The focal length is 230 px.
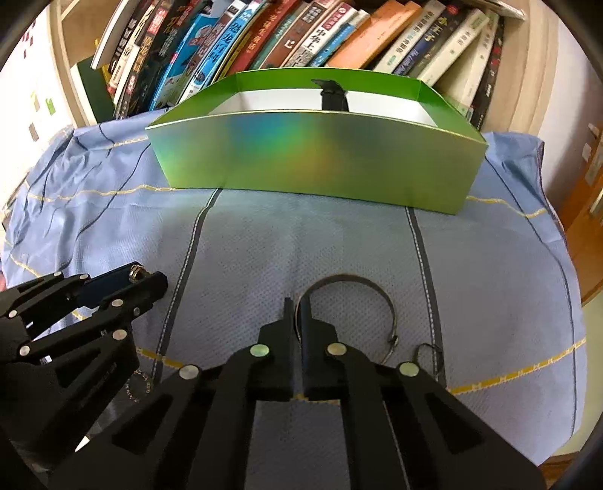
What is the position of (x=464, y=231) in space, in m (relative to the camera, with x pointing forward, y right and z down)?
(0.155, 0.136, -0.011)

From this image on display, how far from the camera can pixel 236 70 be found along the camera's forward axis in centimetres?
26.7

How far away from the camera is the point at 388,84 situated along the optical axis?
246 millimetres

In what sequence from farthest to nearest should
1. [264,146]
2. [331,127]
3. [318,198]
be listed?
[318,198]
[264,146]
[331,127]

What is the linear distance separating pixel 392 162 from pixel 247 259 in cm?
12.0

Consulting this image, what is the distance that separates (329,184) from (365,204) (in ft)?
0.107

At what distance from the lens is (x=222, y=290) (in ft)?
0.460

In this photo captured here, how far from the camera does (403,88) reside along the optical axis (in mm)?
243

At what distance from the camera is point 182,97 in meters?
0.318

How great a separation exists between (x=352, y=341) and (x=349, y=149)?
0.396 ft

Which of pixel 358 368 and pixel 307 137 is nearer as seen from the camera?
pixel 358 368

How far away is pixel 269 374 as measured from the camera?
70mm

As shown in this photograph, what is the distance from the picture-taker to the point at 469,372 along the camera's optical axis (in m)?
0.093

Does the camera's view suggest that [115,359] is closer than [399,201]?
Yes

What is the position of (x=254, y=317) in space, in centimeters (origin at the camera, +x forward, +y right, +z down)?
(12.9, -2.5, 4.2)

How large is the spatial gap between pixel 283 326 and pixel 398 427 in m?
0.062

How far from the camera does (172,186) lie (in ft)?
0.681
